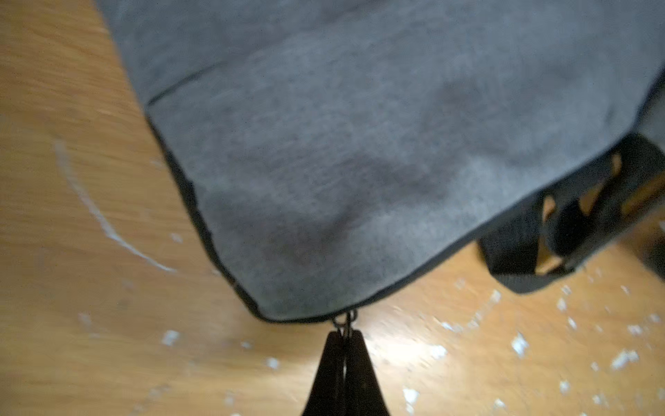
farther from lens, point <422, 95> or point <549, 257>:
point <549, 257>
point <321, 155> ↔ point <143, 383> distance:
4.7 inches
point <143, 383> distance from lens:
4.0 inches
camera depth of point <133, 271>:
3.9 inches
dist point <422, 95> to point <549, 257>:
4.5 inches
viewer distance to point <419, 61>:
3.5 inches
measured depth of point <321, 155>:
3.4 inches
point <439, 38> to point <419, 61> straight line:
0.5 inches
